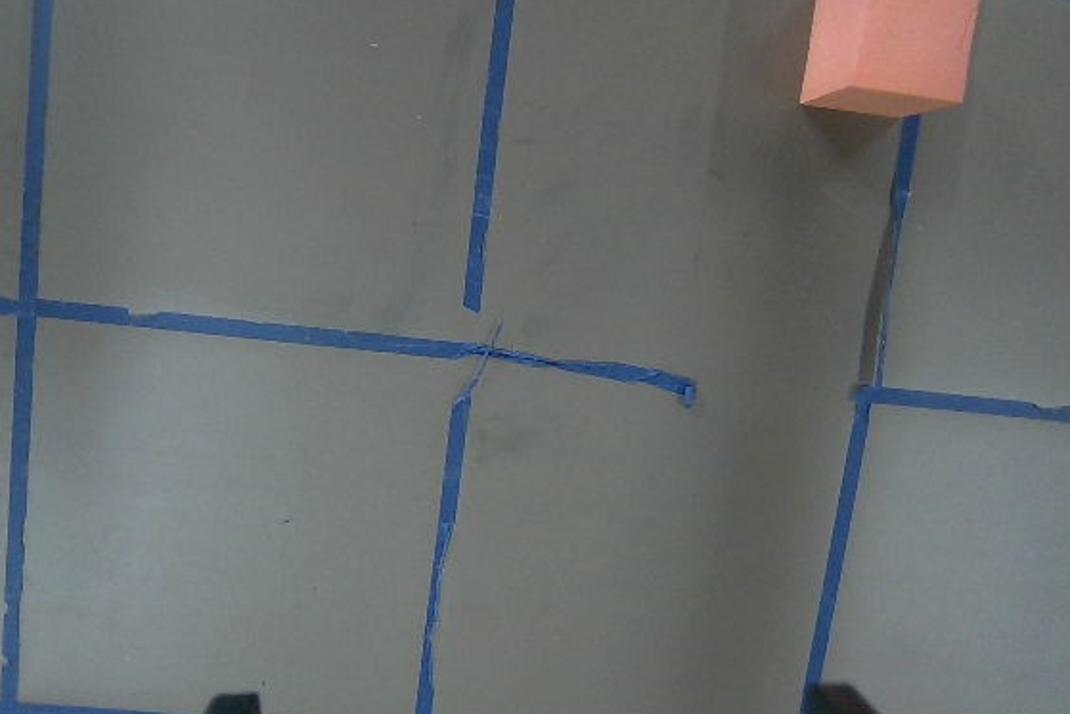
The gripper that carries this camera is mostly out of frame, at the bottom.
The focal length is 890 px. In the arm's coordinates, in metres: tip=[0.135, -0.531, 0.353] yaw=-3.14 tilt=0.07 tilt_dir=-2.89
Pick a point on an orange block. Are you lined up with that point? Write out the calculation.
Orange block: pixel (892, 27)
Where the gripper would land: (445, 438)
Offset right in the image ≈ 0.221 m
Offset up in the image ≈ 0.206 m
Image right, in the arm's axes = (cos(yaw), sin(yaw)) = (cos(-3.14), sin(-3.14)) = (-1.000, -0.002)
Image up, in the arm's axes = (-sin(yaw), cos(yaw)) = (0.002, -1.000)
Move = offset right × image right + offset up × image up = 0.221 × (-1.000, -0.002) + 0.206 × (0.002, -1.000) = (-0.221, -0.206) m
Goal = tip + move = (0.135, -0.531) + (-0.221, -0.206) = (-0.086, -0.737) m
Distance to move = √((-0.221)² + (-0.206)²) = 0.302 m
Lined up (within 0.02 m)? 0.302 ≥ 0.02, so no
